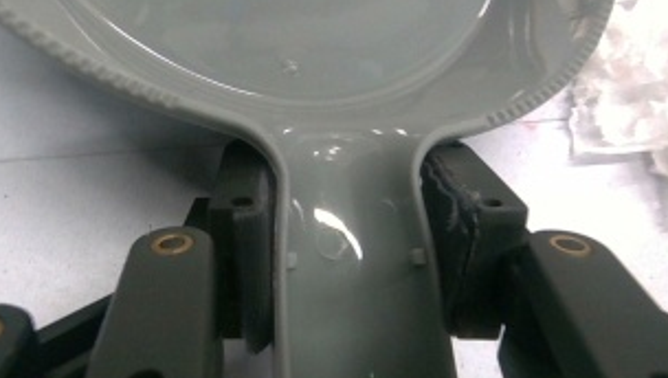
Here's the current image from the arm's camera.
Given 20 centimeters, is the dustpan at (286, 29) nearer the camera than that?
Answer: Yes
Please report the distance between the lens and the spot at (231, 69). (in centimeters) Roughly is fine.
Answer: 12
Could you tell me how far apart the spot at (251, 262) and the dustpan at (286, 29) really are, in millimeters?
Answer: 69
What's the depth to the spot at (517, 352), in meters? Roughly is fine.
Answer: 0.08
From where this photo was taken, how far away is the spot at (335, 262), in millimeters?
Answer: 89
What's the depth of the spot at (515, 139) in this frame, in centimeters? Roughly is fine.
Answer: 15
